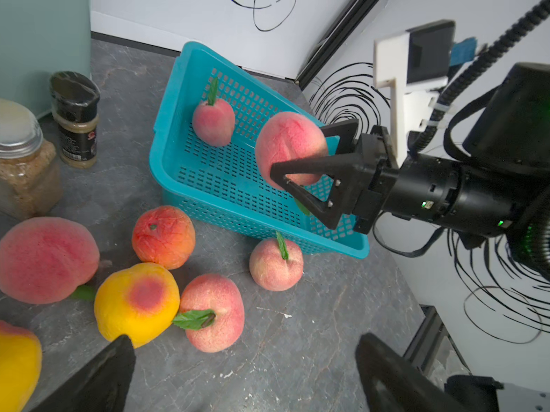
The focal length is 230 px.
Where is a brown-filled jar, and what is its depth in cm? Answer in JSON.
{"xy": [75, 92], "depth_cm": 22.2}
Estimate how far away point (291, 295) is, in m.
0.396
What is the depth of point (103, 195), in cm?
30.2
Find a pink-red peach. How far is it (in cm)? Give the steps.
Position in the image: (275, 274)
Opposite edges: (249, 264), (303, 264)
Size in the image = 303 - 249 = 54 px
Actual size ≈ 7.7 cm
Distance = focal length × actual size / size in the image = 230 × 7.7 / 54 = 32.8 cm
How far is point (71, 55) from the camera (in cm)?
27.3
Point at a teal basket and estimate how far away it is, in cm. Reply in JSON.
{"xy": [210, 180], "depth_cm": 40.0}
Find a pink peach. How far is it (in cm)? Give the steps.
Position in the image: (289, 138)
Opposite edges: (258, 166), (315, 124)
Size in the image = √((315 - 258)² + (166 - 124)²) = 71 px
Actual size ≈ 6.5 cm
Distance = focal length × actual size / size in the image = 230 × 6.5 / 71 = 21.1 cm
